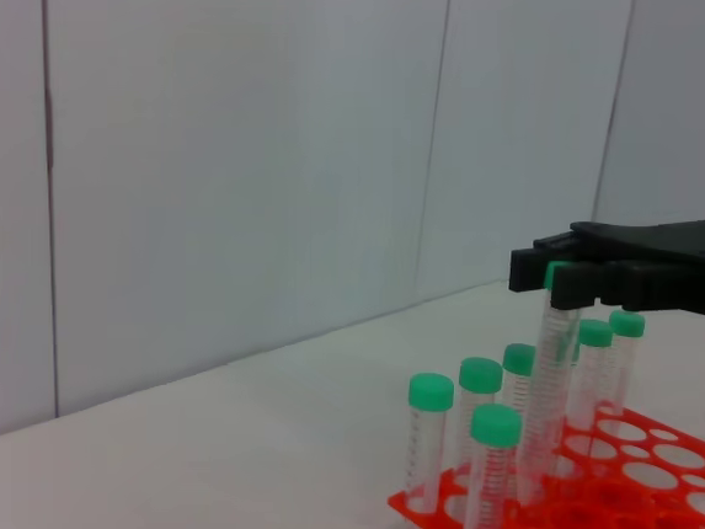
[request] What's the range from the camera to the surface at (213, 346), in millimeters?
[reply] 600 millimeters
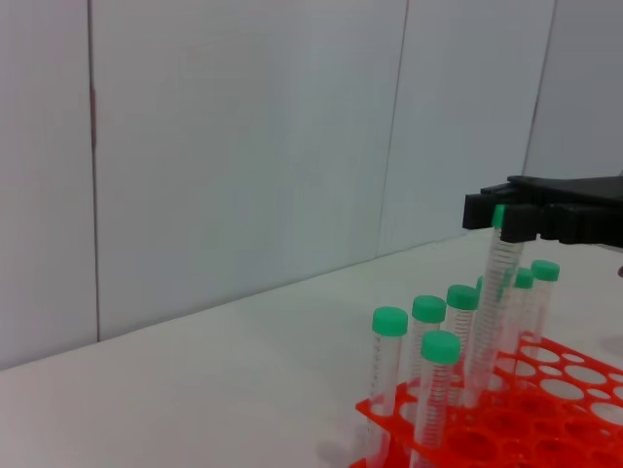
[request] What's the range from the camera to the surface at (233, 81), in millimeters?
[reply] 549 millimeters
